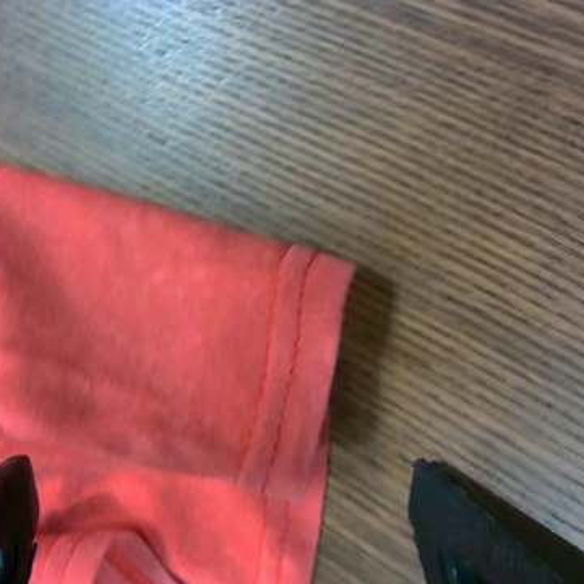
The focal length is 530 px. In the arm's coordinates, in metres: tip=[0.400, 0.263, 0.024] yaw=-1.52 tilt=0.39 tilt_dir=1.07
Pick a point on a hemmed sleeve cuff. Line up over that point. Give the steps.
Hemmed sleeve cuff: pixel (291, 382)
Spot straight below the gripper: (275, 417)
Offset right in the picture ≈ 0.002 m
Offset up in the picture ≈ 0.009 m
Picture right, in the arm's axes = (cos(yaw), sin(yaw)) = (cos(-1.52), sin(-1.52)) = (0.051, -0.999)
Picture up, in the arm's axes = (-sin(yaw), cos(yaw)) = (0.999, 0.051)
Move = offset right × picture right + offset up × picture up = 0.002 × (0.051, -0.999) + 0.009 × (0.999, 0.051) = (0.009, -0.002) m
Target = tip + move = (0.400, 0.263) + (0.009, -0.002) = (0.409, 0.261) m
Distance to move = √(0.009² + (-0.002)²) = 0.009 m
Lined up before moving (within 0.02 m)? 0.009 < 0.02, so yes
